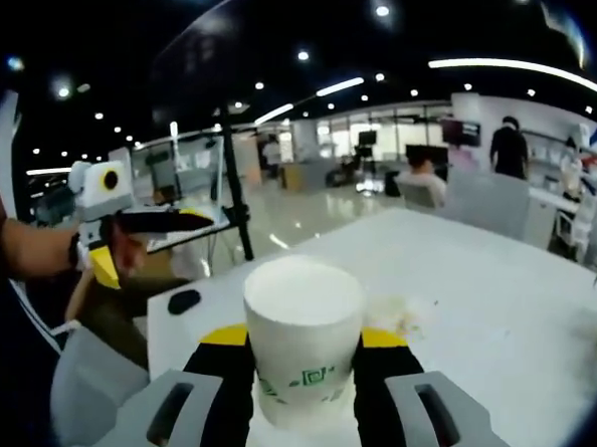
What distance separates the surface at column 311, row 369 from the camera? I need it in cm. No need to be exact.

7 cm.

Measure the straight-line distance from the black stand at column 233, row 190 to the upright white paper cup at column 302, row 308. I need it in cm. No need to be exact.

73 cm.

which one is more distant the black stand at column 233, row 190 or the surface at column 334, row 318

The black stand at column 233, row 190.

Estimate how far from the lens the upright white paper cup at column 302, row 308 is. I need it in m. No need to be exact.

0.07 m.

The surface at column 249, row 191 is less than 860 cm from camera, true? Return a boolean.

True

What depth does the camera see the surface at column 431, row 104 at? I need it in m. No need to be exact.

4.11 m.

